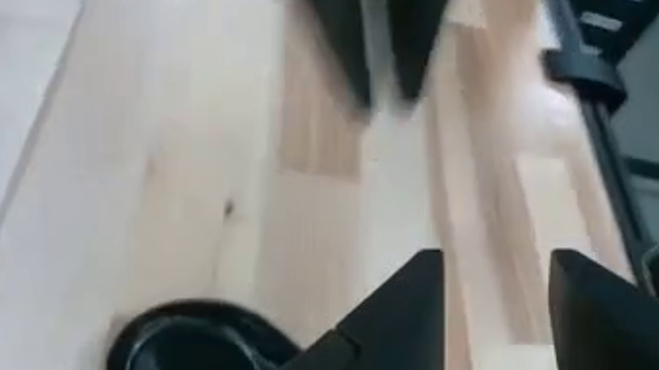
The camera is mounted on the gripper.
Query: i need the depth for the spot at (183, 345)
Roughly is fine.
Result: The depth is 23 centimeters.
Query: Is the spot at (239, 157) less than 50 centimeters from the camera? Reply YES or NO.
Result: YES
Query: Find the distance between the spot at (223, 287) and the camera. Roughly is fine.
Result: Roughly 25 centimeters.
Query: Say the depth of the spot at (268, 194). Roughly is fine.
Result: It's 28 centimeters away.
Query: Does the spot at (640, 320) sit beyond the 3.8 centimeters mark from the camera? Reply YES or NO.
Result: YES
